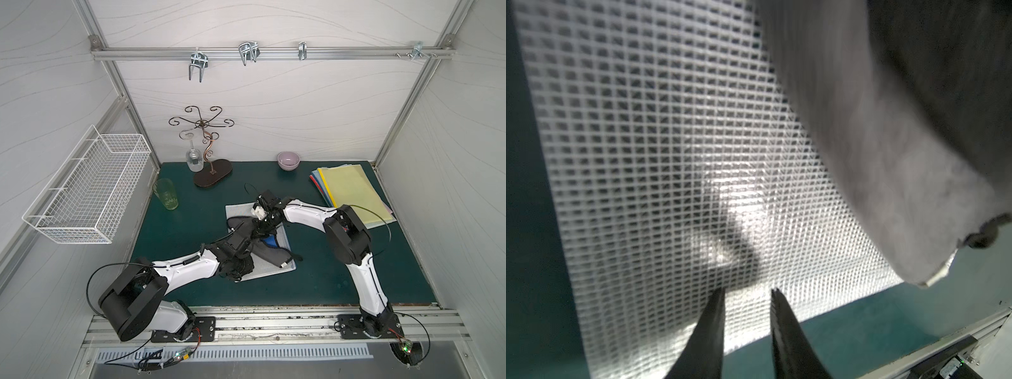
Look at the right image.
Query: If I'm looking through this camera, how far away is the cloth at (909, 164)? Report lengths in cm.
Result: 9.1
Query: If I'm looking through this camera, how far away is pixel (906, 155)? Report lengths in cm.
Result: 8.8
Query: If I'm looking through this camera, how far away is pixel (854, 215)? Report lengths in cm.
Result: 10.9
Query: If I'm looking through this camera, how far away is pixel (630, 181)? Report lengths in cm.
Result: 6.3
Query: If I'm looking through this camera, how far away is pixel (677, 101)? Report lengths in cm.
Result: 6.0
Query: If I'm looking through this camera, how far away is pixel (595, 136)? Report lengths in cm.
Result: 5.5
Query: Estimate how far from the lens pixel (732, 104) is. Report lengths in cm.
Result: 6.7
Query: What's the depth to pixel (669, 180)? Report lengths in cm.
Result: 6.7
